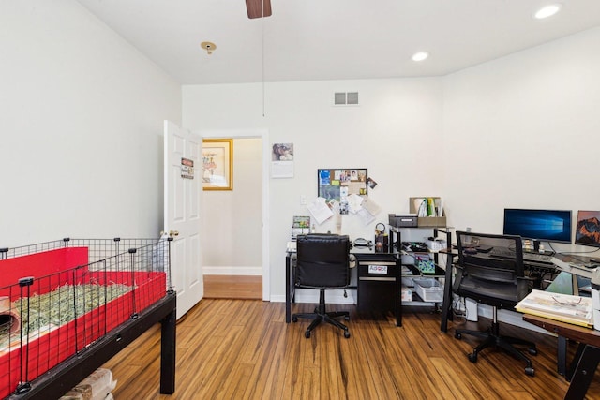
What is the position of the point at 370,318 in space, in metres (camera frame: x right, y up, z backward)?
(0.77, -1.30, -2.79)

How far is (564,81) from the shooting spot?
2418 mm

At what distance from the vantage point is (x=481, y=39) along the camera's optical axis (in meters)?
2.42

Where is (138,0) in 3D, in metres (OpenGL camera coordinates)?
(-1.21, 1.49, -1.91)

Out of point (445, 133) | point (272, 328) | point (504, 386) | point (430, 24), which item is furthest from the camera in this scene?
point (445, 133)

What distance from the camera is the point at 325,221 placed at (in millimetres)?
3227

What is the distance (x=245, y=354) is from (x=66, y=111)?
2.32m

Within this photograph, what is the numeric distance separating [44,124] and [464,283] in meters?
3.45

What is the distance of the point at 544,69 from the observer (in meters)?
2.52

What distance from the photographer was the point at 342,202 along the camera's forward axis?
126 inches

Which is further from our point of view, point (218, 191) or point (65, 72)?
point (218, 191)

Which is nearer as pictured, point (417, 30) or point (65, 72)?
point (65, 72)

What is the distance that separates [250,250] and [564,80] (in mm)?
4361

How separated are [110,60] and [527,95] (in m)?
4.01

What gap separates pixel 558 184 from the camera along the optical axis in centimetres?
246

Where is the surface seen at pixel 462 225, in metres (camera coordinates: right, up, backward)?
(1.93, -0.30, -3.03)

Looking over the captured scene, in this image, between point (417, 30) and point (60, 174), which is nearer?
point (60, 174)

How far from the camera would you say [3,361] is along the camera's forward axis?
0.80 m

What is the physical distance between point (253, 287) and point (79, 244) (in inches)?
89.9

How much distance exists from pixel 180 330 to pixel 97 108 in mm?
2169

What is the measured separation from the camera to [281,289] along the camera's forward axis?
329cm

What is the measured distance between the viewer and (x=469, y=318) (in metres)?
2.77

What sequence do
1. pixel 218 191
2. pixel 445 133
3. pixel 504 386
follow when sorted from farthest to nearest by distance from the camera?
1. pixel 218 191
2. pixel 445 133
3. pixel 504 386
